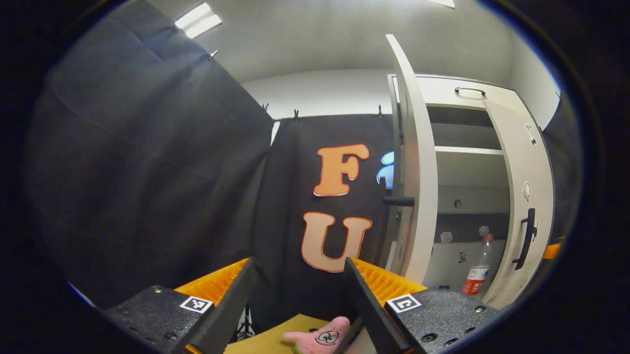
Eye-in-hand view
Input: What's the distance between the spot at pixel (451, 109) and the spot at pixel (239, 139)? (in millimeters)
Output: 852 millimeters
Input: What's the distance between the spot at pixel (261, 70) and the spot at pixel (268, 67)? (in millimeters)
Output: 102 millimeters
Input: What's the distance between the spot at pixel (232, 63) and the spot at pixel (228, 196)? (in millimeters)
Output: 1926 millimeters
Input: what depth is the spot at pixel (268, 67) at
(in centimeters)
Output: 169.0 centimeters
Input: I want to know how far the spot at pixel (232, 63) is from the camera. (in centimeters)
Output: 159.7 centimeters
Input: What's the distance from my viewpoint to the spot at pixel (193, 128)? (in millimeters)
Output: 529 millimeters
